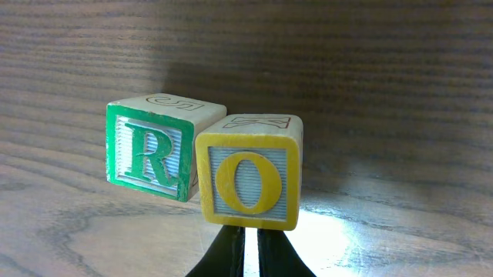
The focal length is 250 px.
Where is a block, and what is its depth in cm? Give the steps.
Position in the image: (249, 147)
Edge pixels: (198, 169), (300, 172)
Size in pixels = sqrt((300 - 198)**2 + (172 - 169)**2) = 102 px
Real size ~ 2.9 cm
Depth = focal length * real size / size in pixels = 250 * 2.9 / 102 = 7.1 cm
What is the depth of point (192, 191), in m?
0.08
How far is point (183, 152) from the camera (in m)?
0.07
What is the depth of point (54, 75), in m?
0.11
